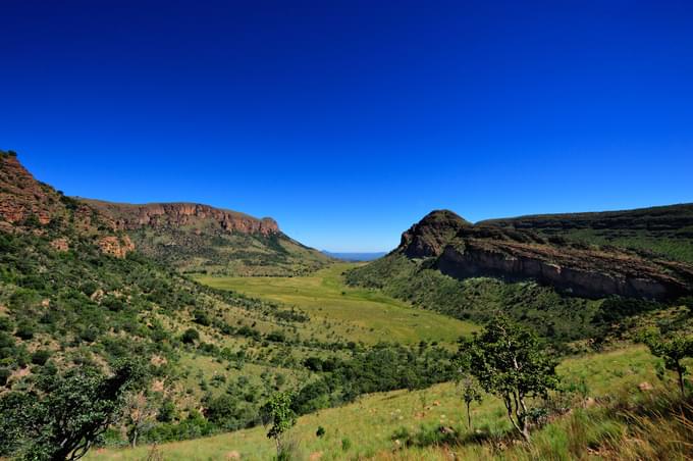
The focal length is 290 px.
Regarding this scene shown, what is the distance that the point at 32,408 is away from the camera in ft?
38.5

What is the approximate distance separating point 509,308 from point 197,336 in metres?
73.6

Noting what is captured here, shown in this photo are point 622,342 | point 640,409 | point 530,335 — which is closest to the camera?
point 640,409

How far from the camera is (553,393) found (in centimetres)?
1498

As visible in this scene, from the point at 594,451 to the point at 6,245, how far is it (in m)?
50.7

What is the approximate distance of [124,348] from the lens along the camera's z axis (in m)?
28.7

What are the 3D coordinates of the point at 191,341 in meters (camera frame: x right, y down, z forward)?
(-21.50, 15.30, 40.06)

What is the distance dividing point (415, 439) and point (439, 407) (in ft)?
30.6

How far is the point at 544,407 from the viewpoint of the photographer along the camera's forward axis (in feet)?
33.0

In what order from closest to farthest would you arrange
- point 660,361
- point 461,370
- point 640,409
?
1. point 640,409
2. point 461,370
3. point 660,361

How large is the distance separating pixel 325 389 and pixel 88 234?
47.4 metres

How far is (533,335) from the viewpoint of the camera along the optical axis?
36.3ft

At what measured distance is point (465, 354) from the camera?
39.6 ft

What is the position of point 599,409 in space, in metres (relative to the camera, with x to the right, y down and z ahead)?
(3.92, 2.77, 4.48)

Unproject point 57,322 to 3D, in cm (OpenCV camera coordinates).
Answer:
(-2659, 849, 2666)

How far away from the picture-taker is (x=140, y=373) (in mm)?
13906

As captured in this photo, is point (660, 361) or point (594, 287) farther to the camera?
point (594, 287)

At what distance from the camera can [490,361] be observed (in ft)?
35.3

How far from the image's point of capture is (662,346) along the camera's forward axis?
42.1ft

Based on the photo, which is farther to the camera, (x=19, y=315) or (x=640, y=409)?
(x=19, y=315)

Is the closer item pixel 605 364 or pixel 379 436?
pixel 379 436

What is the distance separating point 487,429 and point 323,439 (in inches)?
381

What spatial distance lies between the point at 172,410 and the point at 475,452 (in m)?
31.5
